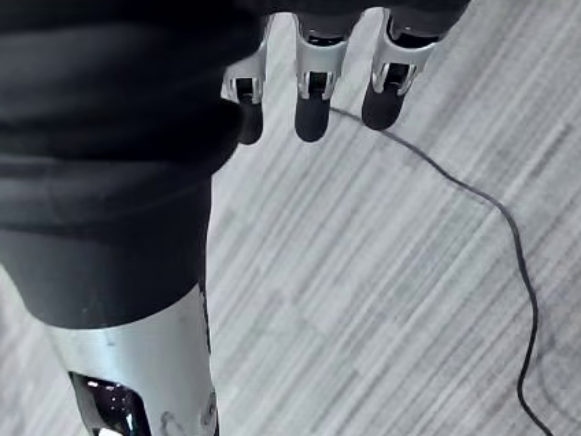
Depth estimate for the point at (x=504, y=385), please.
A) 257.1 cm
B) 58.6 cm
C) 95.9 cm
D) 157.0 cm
B
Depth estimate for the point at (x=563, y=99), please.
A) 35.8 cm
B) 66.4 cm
B
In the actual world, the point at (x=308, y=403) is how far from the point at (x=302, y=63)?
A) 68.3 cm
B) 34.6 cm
A
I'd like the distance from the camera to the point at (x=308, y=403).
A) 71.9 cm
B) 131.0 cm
A
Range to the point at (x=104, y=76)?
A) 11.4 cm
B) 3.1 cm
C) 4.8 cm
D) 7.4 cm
C
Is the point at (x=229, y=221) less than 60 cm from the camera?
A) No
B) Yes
A
